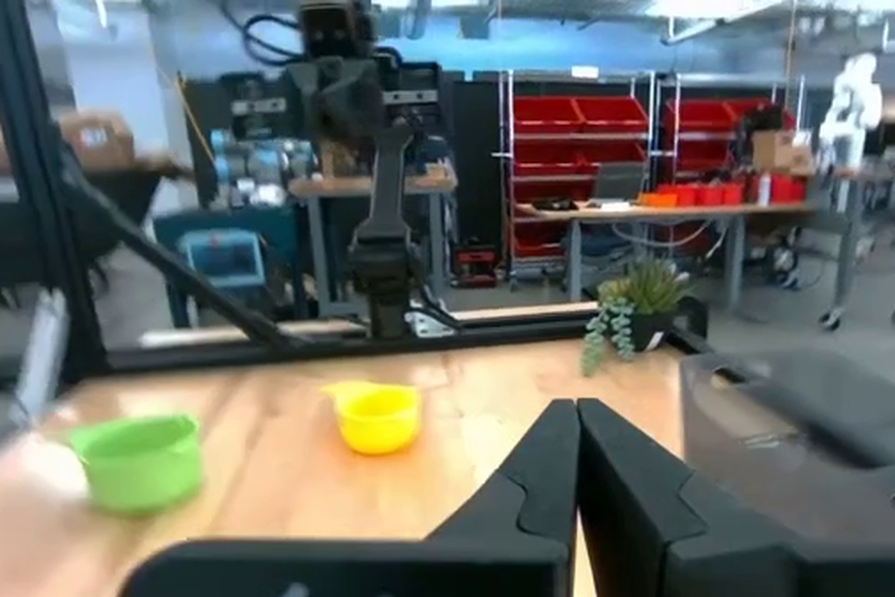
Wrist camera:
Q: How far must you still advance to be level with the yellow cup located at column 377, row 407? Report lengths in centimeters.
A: 35.9 cm.
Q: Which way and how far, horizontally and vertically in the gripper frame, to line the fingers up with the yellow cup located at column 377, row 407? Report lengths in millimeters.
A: Left: 138 mm and down: 197 mm.
